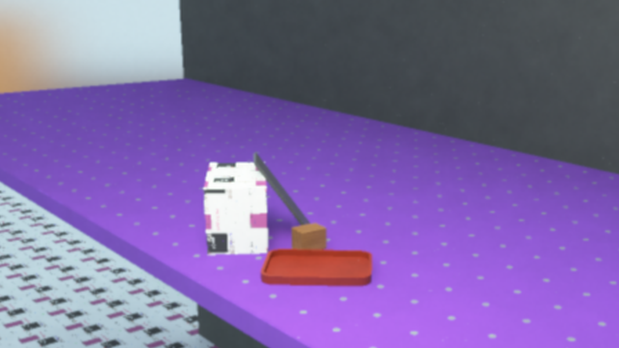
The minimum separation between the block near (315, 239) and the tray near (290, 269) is 0.009 meters.
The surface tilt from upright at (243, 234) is 0 deg.
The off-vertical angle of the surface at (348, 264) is 90 deg.
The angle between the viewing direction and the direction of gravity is 76 deg.
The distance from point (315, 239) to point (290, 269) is 0.076 meters.
